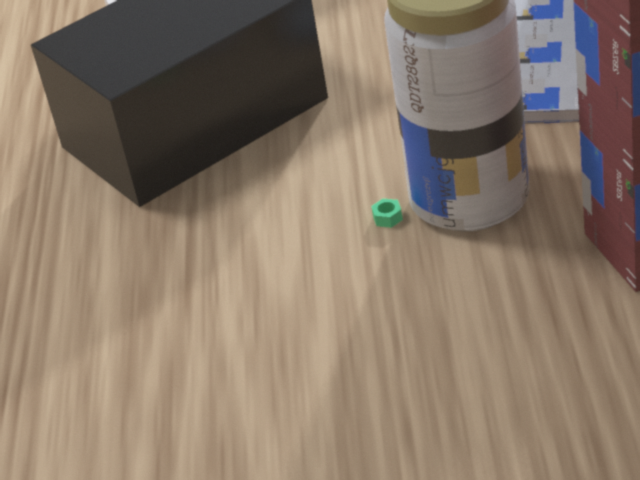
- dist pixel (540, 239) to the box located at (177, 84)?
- 0.234 m
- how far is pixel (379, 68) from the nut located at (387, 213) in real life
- 0.164 m
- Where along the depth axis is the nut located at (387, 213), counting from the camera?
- 0.919 m
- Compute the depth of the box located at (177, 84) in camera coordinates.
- 0.946 m
